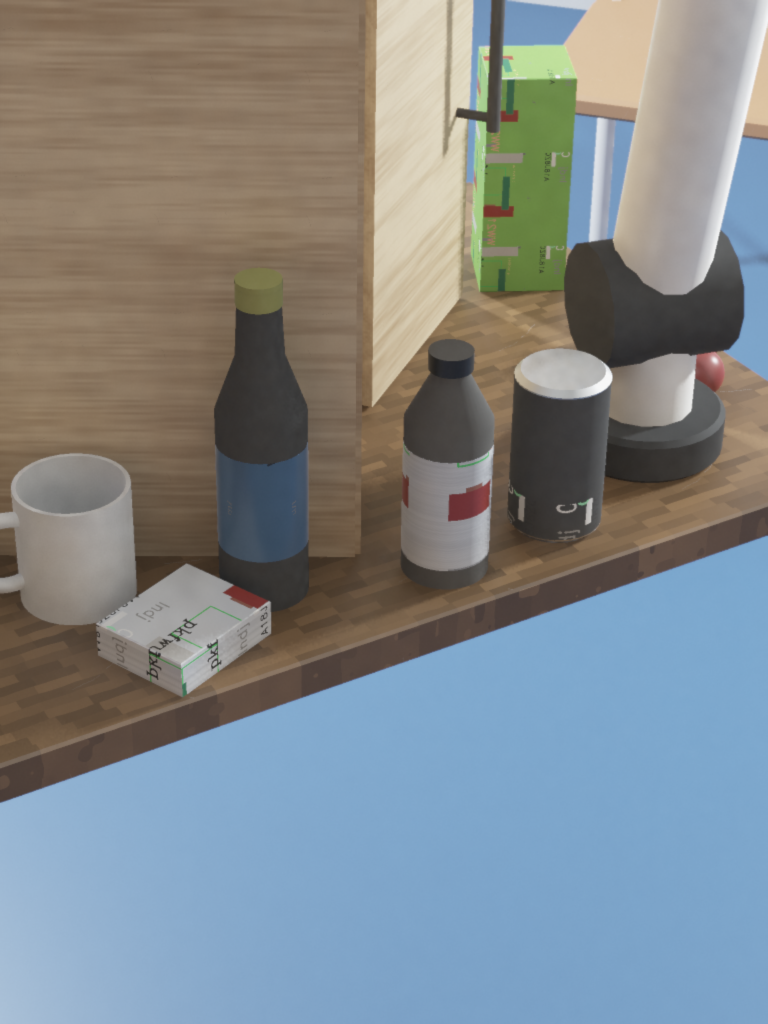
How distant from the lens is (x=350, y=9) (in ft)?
4.342

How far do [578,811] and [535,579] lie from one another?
1.022 meters

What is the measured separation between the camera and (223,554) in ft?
4.821

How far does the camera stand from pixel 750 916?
2.349 m

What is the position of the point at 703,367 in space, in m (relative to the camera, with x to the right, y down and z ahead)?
(0.243, -0.110, 1.700)

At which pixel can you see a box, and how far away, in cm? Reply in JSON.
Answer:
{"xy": [184, 629], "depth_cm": 141.5}

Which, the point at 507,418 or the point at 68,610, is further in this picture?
the point at 507,418

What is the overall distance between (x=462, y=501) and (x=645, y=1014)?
939mm

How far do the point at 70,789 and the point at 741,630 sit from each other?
860 millimetres

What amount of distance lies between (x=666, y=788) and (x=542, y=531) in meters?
1.046

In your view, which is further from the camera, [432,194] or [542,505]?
[432,194]

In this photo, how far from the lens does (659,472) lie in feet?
5.287

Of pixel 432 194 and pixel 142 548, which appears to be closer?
pixel 142 548

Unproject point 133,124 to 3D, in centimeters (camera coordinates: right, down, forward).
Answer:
(-15.3, -23.6, 136.1)

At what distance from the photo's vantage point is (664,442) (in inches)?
63.08

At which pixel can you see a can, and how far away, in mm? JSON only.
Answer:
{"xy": [558, 445], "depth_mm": 1505}

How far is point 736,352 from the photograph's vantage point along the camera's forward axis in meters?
3.396

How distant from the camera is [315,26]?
4.360 ft

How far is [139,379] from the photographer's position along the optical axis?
4.781ft
